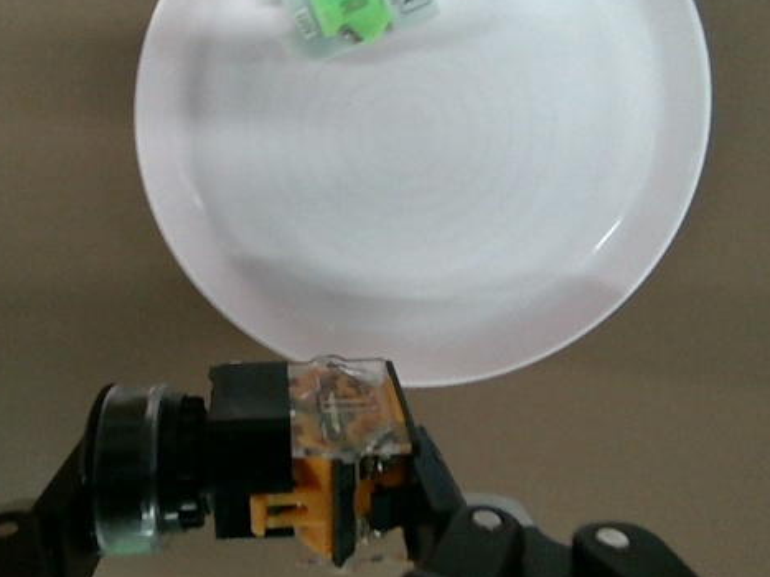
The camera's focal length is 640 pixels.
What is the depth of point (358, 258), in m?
0.242
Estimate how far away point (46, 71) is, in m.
0.239
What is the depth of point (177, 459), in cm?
12.5
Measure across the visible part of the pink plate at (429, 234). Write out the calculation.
True size ≈ 18.2 cm
Edge pixels: (145, 34), (701, 169)
Apparent size = √((701 − 145)² + (169 − 34)²) = 572 px
